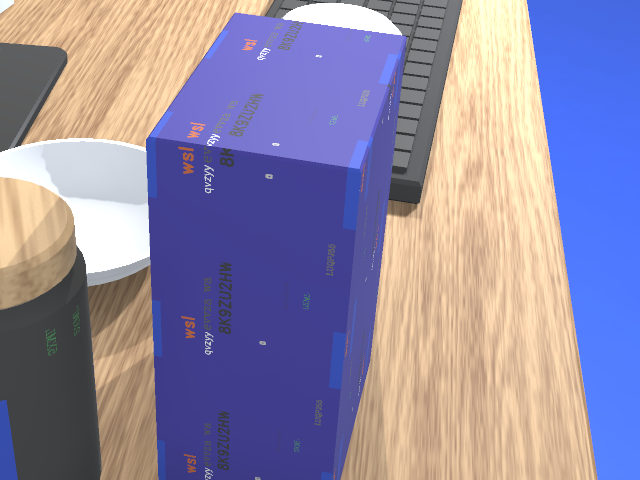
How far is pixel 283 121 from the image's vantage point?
323 millimetres

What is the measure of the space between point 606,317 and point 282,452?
1.497 metres

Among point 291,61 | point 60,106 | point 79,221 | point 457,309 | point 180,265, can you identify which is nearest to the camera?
point 180,265

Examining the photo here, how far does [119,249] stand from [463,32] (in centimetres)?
35.2

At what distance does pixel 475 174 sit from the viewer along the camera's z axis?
604mm

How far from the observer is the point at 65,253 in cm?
33.0

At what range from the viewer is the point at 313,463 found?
14.58 inches

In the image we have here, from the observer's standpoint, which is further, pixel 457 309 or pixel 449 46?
pixel 449 46

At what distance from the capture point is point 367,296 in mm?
395

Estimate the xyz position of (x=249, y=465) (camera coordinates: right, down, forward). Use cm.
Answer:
(-2.5, 7.9, 37.7)

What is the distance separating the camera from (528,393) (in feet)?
1.500

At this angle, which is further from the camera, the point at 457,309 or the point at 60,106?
the point at 60,106

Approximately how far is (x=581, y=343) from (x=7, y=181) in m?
1.479

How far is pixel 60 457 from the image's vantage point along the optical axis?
1.186 feet

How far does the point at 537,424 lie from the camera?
442mm

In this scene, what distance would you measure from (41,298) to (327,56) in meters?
0.123

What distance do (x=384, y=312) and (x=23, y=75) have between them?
0.962ft

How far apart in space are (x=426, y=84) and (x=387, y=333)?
222mm

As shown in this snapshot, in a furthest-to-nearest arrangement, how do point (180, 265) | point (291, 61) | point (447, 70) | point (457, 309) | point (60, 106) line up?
point (447, 70) → point (60, 106) → point (457, 309) → point (291, 61) → point (180, 265)

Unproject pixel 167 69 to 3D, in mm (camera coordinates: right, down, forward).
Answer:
(-98, -109, 690)

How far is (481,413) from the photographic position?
44.5 cm

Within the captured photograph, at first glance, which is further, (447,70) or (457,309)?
(447,70)

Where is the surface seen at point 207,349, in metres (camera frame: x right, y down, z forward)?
(-0.037, 0.036, 0.351)
